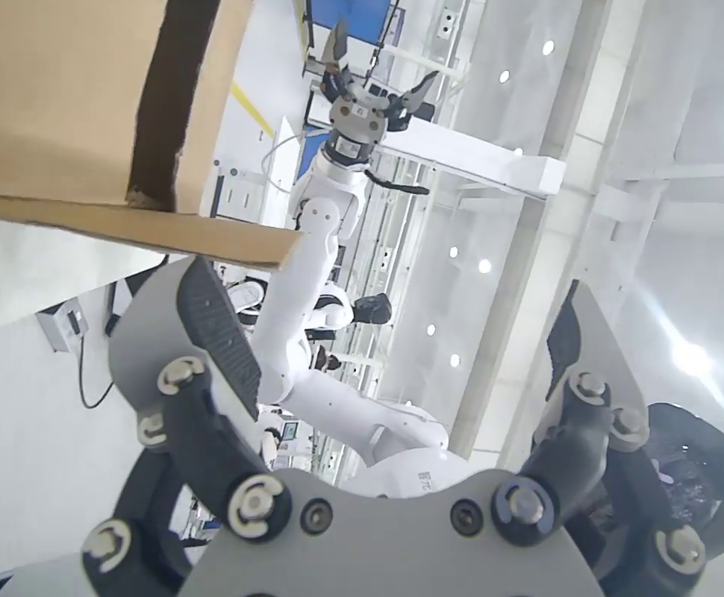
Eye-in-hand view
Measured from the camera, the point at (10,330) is 49.5 inches away.
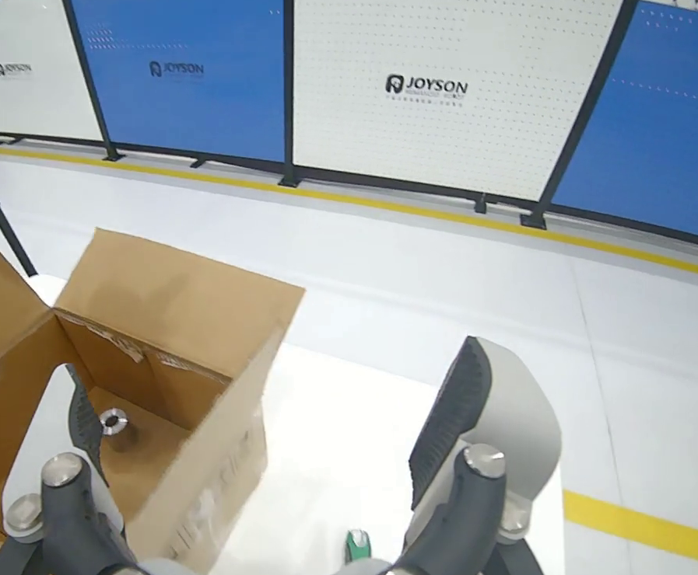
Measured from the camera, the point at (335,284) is 67.6 inches away.
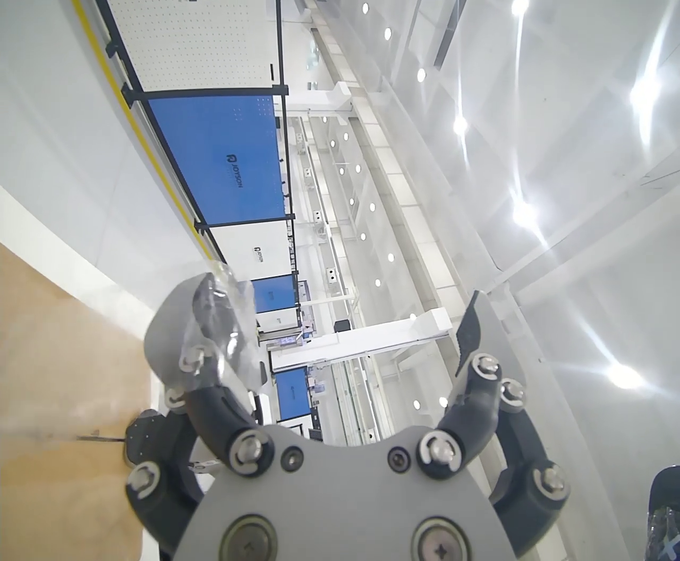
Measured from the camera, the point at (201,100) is 73.0 inches away.
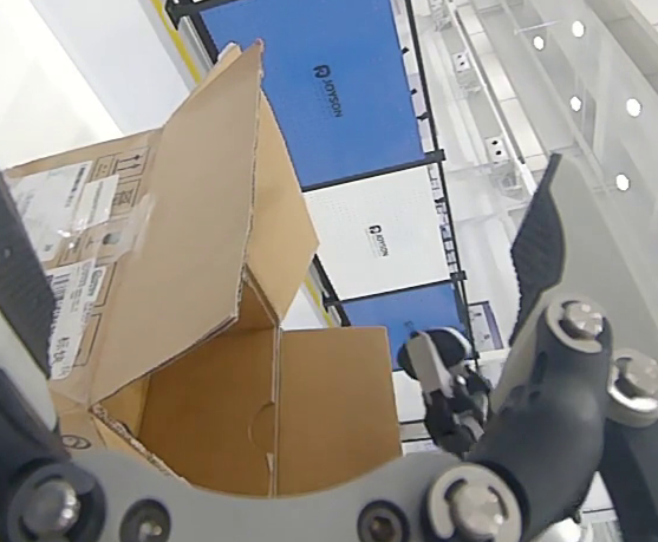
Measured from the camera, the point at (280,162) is 23.9 inches away.
